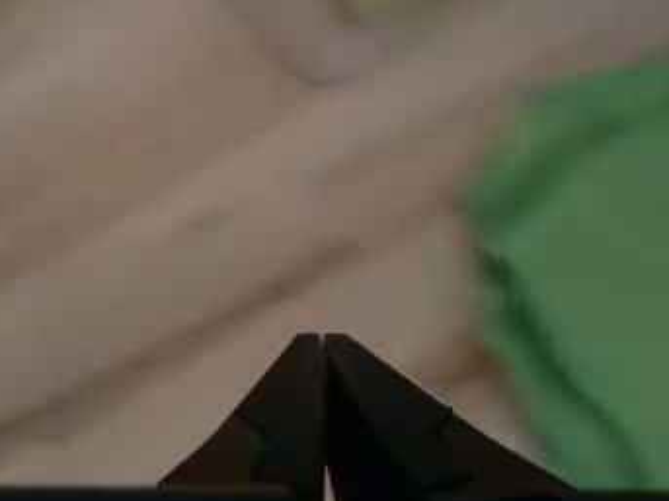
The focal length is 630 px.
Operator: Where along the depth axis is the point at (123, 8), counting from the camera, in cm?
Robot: Its depth is about 27.8 cm.
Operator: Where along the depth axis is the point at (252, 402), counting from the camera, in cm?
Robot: Its depth is about 7.7 cm.
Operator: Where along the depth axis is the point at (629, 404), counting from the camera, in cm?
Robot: Its depth is about 25.1 cm.
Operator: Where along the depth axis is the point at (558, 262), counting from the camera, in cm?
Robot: Its depth is about 25.8 cm.
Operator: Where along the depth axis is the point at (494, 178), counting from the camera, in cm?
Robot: Its depth is about 26.3 cm.
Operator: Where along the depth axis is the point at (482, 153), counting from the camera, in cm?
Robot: Its depth is about 26.4 cm.
